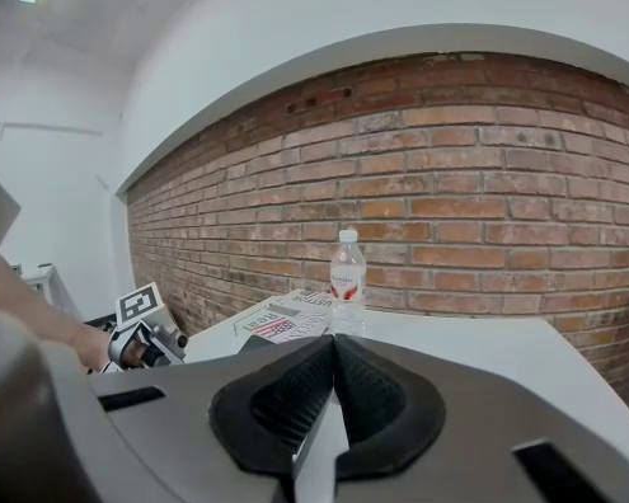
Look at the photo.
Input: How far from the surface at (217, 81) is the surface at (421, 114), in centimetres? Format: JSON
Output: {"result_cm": 67.2}
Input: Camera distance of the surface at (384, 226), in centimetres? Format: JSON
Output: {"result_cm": 46.4}
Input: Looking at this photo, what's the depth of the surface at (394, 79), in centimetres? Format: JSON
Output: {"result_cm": 38.2}
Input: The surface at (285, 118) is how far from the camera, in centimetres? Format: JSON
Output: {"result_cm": 56.2}
